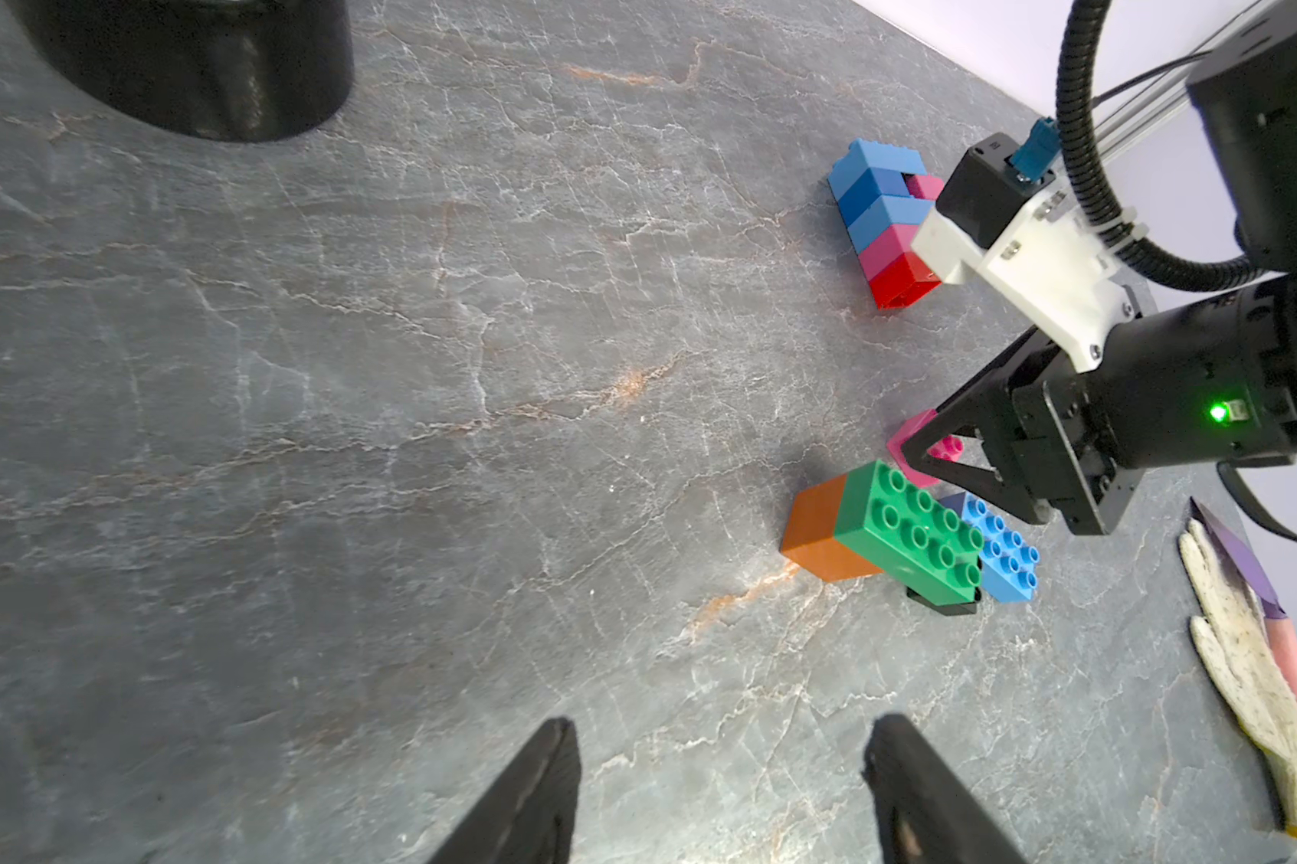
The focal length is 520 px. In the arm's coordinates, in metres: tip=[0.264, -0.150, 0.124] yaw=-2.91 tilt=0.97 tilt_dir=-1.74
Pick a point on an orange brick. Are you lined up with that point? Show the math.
Orange brick: pixel (822, 534)
Going straight down, the gripper lands at: (562, 716)
Offset right in the image ≈ 0.097 m
Offset up in the image ≈ 0.066 m
Image right, in the arm's axes = (cos(yaw), sin(yaw)) = (cos(-2.91), sin(-2.91)) = (-0.973, -0.230)
Image up, in the arm's axes = (-sin(yaw), cos(yaw)) = (0.230, -0.973)
Move = offset right × image right + offset up × image up = 0.097 × (-0.973, -0.230) + 0.066 × (0.230, -0.973) = (-0.079, -0.087) m
New position = tip + move = (0.264, -0.150) + (-0.079, -0.087) = (0.185, -0.237) m
Distance to move = √((-0.079)² + (-0.087)²) = 0.118 m
Lined up (within 0.02 m)? 0.118 ≥ 0.02, so no
